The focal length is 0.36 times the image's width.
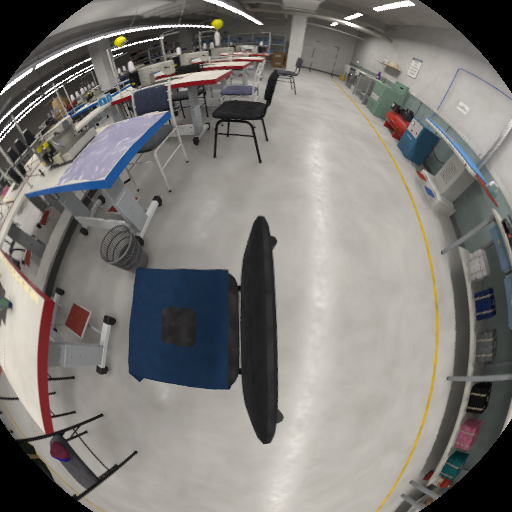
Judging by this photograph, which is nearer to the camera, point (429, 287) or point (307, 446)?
point (307, 446)

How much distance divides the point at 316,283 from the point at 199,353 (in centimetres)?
84.3

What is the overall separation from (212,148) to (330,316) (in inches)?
72.93

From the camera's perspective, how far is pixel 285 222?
129.1 centimetres

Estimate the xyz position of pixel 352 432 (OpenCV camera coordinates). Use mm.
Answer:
(655, 1199, 695)

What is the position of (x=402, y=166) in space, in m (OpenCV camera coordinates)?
(2.140, -1.307, 1.835)

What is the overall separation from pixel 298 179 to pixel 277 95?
2.554 metres

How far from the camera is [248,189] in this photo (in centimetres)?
140.5

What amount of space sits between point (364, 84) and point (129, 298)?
23.319 ft

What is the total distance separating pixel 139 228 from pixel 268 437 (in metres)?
1.315

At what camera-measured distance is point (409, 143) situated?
5.783ft

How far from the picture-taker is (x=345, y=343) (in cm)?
96.7

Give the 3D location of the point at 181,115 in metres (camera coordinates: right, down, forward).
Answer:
(-1.133, -2.138, 2.042)

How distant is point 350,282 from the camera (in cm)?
113.0

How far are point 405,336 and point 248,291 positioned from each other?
1446mm

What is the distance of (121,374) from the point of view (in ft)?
2.624

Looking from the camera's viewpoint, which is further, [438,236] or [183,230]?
[438,236]

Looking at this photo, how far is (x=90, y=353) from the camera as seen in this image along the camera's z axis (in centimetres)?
65.5

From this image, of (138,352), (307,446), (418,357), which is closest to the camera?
(138,352)

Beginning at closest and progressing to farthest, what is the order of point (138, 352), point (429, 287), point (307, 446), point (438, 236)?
point (138, 352) → point (307, 446) → point (429, 287) → point (438, 236)

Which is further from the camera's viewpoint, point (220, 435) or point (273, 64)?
point (273, 64)

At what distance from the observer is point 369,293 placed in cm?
110.1

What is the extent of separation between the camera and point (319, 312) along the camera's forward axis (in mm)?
1047
